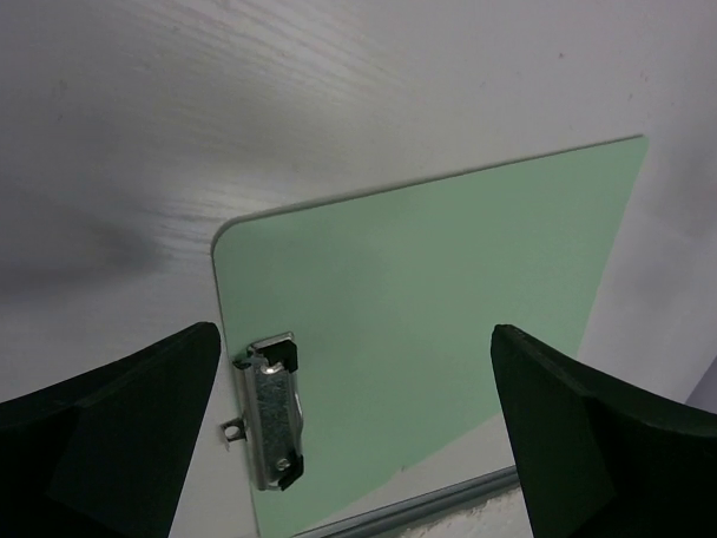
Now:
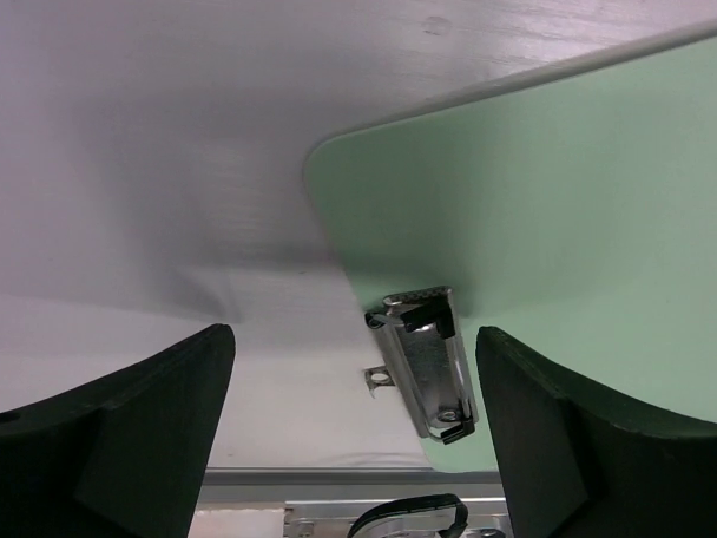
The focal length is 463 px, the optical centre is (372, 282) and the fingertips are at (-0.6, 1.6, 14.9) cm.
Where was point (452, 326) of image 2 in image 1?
[295, 362]
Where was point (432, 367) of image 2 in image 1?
[275, 410]
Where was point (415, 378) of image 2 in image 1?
[262, 424]
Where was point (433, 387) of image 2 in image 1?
[274, 433]
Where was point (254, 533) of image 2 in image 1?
out of view
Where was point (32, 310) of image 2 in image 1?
out of view
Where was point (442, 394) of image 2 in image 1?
[280, 440]
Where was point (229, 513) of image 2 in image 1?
out of view
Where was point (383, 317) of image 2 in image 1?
[249, 359]
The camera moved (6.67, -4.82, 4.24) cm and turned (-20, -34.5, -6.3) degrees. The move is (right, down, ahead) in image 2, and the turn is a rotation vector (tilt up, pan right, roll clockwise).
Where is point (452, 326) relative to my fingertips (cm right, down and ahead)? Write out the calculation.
Same point in image 1: (295, 362)
Lens distortion: small
With the camera's turn undone = (295, 362) rotated by (20, 34.5, 6.3) degrees = (592, 201)
Shift in x = 592 − 452 = 140 px
Pixels from centre = 592 − 372 = 220 px
Depth = (focal length × move right − pixels from centre × move ahead) ÷ shift = (463 × 6.67 − 220 × 4.24) ÷ 140 = (3088.21 − 932.8) ÷ 140 = 2155.41 ÷ 140 = 15.4 cm
Right of the camera = (x − centre x) × depth ÷ focal length = (452 − 372) × 15.4 ÷ 463 = 2.7 cm
Down from the camera = (y − centre y) × depth ÷ focal length = (326 − 282) × 15.4 ÷ 463 = 1.5 cm
From the fingertips = (right, down, depth) − fingertips = (2.7, 1.5, 15.4) − (-0.6, 1.6, 14.9) = (3.3, -0.1, 0.5) cm
Between the fingers? maybe
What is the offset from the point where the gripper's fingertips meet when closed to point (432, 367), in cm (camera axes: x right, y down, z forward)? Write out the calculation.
Same point in image 1: (275, 410)
Lens distortion: small
With the camera's turn undone = (275, 410) rotated by (20, 34.5, 6.3) degrees = (562, 248)
Shift in x = 562 − 432 = 130 px
Pixels from centre = 562 − 372 = 190 px
Depth = (focal length × move right − pixels from centre × move ahead) ÷ shift = (463 × 6.67 − 190 × 4.24) ÷ 130 = (3088.21 − 805.6) ÷ 130 = 2282.61 ÷ 130 = 17.6 cm
Right of the camera = (x − centre x) × depth ÷ focal length = (432 − 372) × 17.6 ÷ 463 = 2.3 cm
Down from the camera = (y − centre y) × depth ÷ focal length = (367 − 282) × 17.6 ÷ 463 = 3.2 cm
From the fingertips = (right, down, depth) − fingertips = (2.3, 3.2, 17.6) − (-0.6, 1.6, 14.9) = (2.9, 1.6, 2.7) cm
Between the fingers? no
